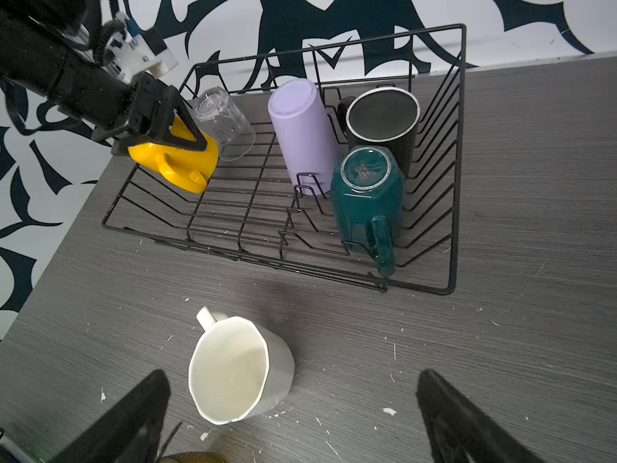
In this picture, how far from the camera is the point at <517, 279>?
around 12.0 in
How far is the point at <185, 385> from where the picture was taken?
around 13.7 in
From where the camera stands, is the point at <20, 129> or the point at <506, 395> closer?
the point at <506, 395>
